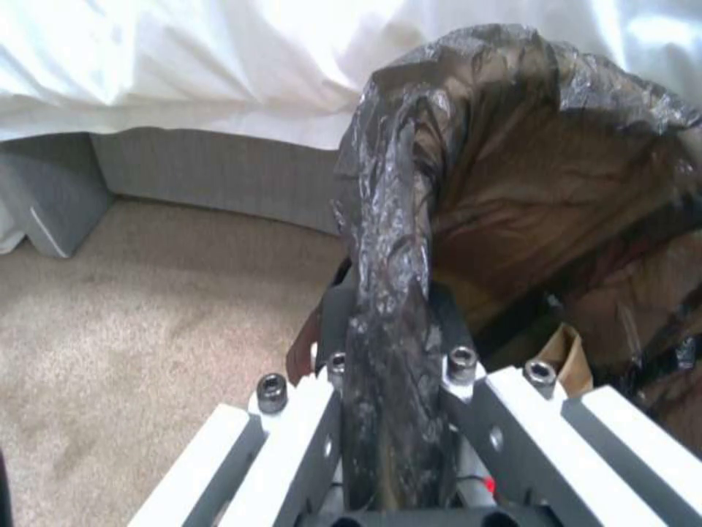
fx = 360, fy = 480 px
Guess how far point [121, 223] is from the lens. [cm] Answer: 57.1 centimeters.
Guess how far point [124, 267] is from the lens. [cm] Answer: 52.6 centimeters.
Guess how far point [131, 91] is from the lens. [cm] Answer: 34.0 centimeters.
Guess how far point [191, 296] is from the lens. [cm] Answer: 50.7 centimeters.
